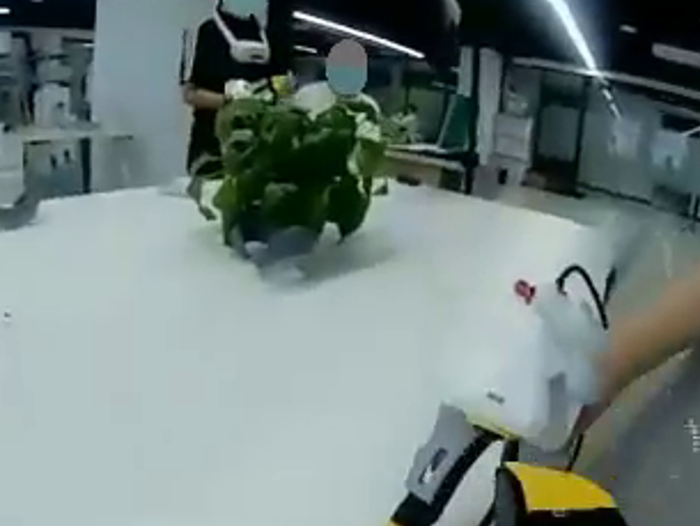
[INFO] point (414, 196) camera distance (m): 1.57
[INFO] point (467, 341) distance from viewpoint (m): 0.64
[INFO] nearest to cam (point (37, 8)|point (28, 145)): point (28, 145)
